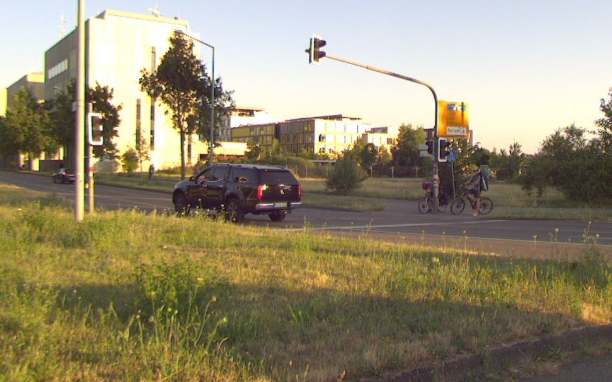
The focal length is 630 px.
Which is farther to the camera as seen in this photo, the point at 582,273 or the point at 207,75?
the point at 207,75

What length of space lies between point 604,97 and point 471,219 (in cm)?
1413

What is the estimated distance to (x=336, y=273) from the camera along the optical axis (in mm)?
8053

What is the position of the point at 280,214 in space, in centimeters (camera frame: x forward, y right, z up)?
(2040, -79, -72)

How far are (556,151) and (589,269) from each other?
26.6 m

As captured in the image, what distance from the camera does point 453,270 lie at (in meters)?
7.92

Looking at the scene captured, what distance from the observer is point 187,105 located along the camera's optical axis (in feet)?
144

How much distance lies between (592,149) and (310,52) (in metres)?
16.2

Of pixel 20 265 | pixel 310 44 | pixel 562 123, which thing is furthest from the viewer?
pixel 562 123

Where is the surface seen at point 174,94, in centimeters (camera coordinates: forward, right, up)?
(4403, -894, 645)

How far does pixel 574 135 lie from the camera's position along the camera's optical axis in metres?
30.7

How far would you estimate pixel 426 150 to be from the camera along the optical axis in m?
26.8

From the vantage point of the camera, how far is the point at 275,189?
18.7 m

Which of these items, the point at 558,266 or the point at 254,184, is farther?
the point at 254,184

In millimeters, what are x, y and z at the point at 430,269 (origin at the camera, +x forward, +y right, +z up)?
(8118, 1650, -986)

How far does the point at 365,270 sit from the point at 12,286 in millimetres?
4031

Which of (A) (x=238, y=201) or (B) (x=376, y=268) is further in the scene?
(A) (x=238, y=201)

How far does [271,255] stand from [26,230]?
585 centimetres

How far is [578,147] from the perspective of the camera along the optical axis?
3003cm

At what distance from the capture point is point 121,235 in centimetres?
1120

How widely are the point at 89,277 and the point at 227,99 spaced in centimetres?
3829

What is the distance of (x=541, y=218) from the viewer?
22.4m

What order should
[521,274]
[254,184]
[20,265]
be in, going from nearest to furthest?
[521,274] < [20,265] < [254,184]
